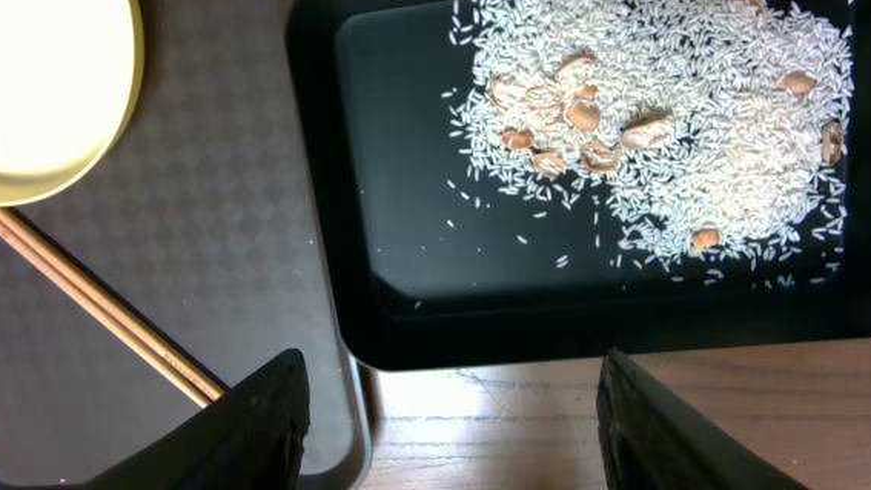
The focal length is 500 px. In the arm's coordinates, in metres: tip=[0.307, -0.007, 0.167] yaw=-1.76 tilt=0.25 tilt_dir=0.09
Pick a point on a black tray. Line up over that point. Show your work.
Black tray: at (443, 304)
Spot straight below the gripper: (471, 214)
Error right in the picture ≈ -0.016 m
Error up in the picture ≈ -0.052 m
Picture right, in the arm's axes = (cos(yaw), sin(yaw)) = (cos(-1.76), sin(-1.76)) = (-0.188, -0.982)
Picture up, in the arm's axes = (-sin(yaw), cos(yaw)) = (0.982, -0.188)
Move = error right * picture right + error up * picture up = -0.016 * (-0.188, -0.982) + (-0.052) * (0.982, -0.188) = (-0.048, 0.025) m
Goal = tip + move = (0.307, -0.007) + (-0.048, 0.025) = (0.259, 0.018) m
Length of the move = sqrt((-0.048)^2 + 0.025^2) = 0.054 m
Lined up to begin with (within 0.02 m)? 0.054 >= 0.02, so no
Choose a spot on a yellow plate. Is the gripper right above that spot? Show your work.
Yellow plate: at (54, 51)
Spot straight below the gripper: (471, 214)
Error right in the picture ≈ -0.225 m
Error up in the picture ≈ 0.085 m
Picture right, in the arm's axes = (cos(yaw), sin(yaw)) = (cos(-1.76), sin(-1.76)) = (-0.188, -0.982)
Picture up, in the arm's axes = (-sin(yaw), cos(yaw)) = (0.982, -0.188)
Move = error right * picture right + error up * picture up = -0.225 * (-0.188, -0.982) + 0.085 * (0.982, -0.188) = (0.126, 0.205) m
Goal = tip + move = (0.307, -0.007) + (0.126, 0.205) = (0.433, 0.198) m
Length of the move = sqrt(0.126^2 + 0.205^2) = 0.241 m
Lined up (within 0.02 m)? 0.241 >= 0.02, so no
